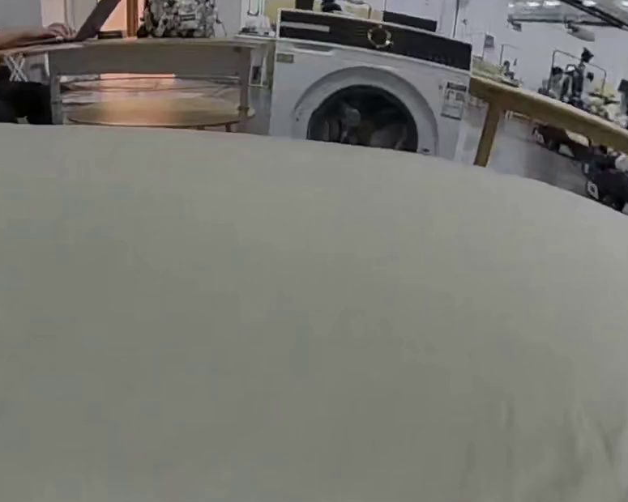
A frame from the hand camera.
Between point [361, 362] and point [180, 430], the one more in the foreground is point [180, 430].
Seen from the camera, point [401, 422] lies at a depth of 0.283 meters.
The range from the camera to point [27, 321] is 0.298 meters.
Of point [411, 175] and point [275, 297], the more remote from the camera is point [411, 175].
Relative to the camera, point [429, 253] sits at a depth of 0.525 meters.
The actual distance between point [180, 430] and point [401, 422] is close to 0.141 meters.
